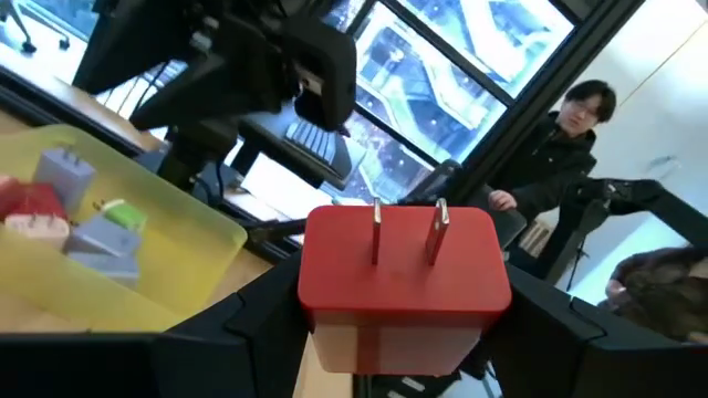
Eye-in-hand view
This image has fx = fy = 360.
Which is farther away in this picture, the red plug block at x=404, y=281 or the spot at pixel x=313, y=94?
the spot at pixel x=313, y=94
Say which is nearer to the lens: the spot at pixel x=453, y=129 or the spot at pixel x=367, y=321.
the spot at pixel x=367, y=321
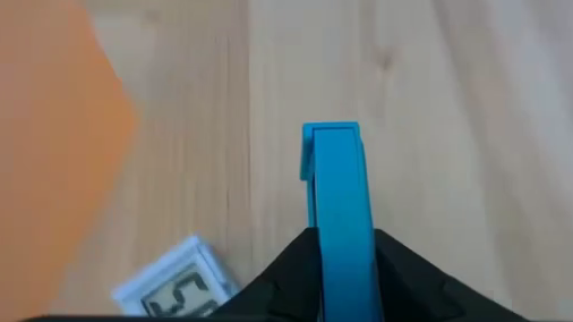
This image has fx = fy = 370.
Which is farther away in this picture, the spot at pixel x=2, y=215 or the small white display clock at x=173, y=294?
the spot at pixel x=2, y=215
